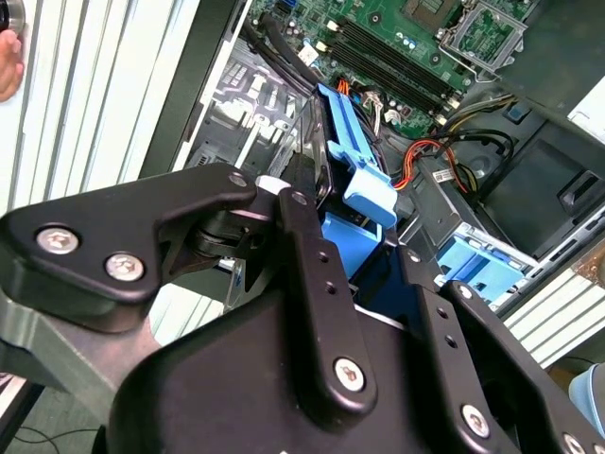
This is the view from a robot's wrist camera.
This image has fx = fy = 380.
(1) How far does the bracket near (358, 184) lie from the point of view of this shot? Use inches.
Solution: 5.3 inches
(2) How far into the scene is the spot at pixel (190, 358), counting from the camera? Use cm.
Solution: 6.1 centimeters
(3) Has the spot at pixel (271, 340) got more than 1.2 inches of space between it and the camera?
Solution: yes
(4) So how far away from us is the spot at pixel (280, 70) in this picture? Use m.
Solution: 0.324 meters
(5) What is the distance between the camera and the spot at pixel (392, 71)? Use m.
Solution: 0.386 meters
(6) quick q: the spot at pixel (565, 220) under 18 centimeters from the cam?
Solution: no
